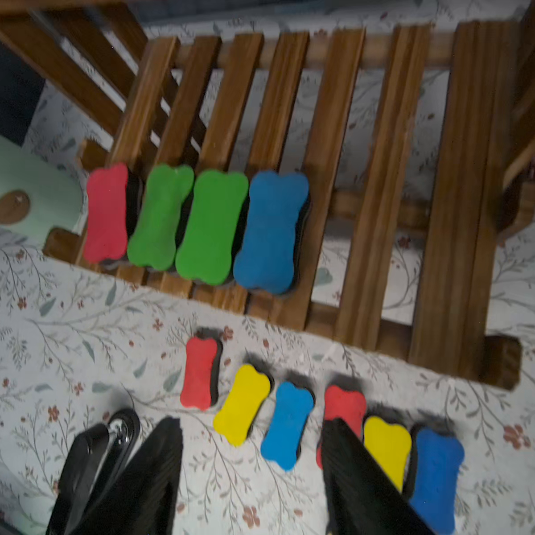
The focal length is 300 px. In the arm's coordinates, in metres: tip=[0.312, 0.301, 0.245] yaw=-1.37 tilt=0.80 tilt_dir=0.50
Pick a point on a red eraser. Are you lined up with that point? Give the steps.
Red eraser: at (343, 404)
Where the gripper would land if lowered vertically: (321, 383)
Gap right in the picture ≈ 0.021 m
Gap up in the picture ≈ -0.016 m
Picture right, in the arm's axes = (cos(yaw), sin(yaw)) = (cos(-1.37), sin(-1.37)) = (0.199, -0.980)
Picture up, in the arm's axes = (-sin(yaw), cos(yaw)) = (0.980, 0.199)
Move = gap right × picture right + gap up × picture up = 0.021 × (0.199, -0.980) + (-0.016) × (0.980, 0.199) = (-0.012, -0.024) m
New position = tip + move = (0.312, 0.301) + (-0.012, -0.024) = (0.300, 0.277) m
Distance to move = √((-0.012)² + (-0.024)²) = 0.027 m
Lined up (within 0.02 m)? 0.027 ≥ 0.02, so no
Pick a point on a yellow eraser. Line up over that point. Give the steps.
Yellow eraser: at (251, 388)
Where the gripper would land if lowered vertically: (321, 383)
Gap right in the picture ≈ -0.070 m
Gap up in the picture ≈ -0.006 m
Picture right, in the arm's axes = (cos(yaw), sin(yaw)) = (cos(-1.37), sin(-1.37)) = (0.199, -0.980)
Picture up, in the arm's axes = (-sin(yaw), cos(yaw)) = (0.980, 0.199)
Move = gap right × picture right + gap up × picture up = -0.070 × (0.199, -0.980) + (-0.006) × (0.980, 0.199) = (-0.020, 0.067) m
New position = tip + move = (0.312, 0.301) + (-0.020, 0.067) = (0.292, 0.368) m
Distance to move = √((-0.020)² + 0.067²) = 0.070 m
Lined up before the move (within 0.02 m)? 0.070 ≥ 0.02, so no
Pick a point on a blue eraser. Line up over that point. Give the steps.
Blue eraser: at (265, 261)
Where the gripper would land if lowered vertically: (321, 383)
Gap right in the picture ≈ -0.014 m
Gap up in the picture ≈ 0.073 m
Picture right, in the arm's axes = (cos(yaw), sin(yaw)) = (cos(-1.37), sin(-1.37)) = (0.199, -0.980)
Picture up, in the arm's axes = (-sin(yaw), cos(yaw)) = (0.980, 0.199)
Move = gap right × picture right + gap up × picture up = -0.014 × (0.199, -0.980) + 0.073 × (0.980, 0.199) = (0.069, 0.028) m
New position = tip + move = (0.312, 0.301) + (0.069, 0.028) = (0.381, 0.329) m
Distance to move = √(0.069² + 0.028²) = 0.074 m
Lined up before the move (within 0.02 m)? 0.074 ≥ 0.02, so no
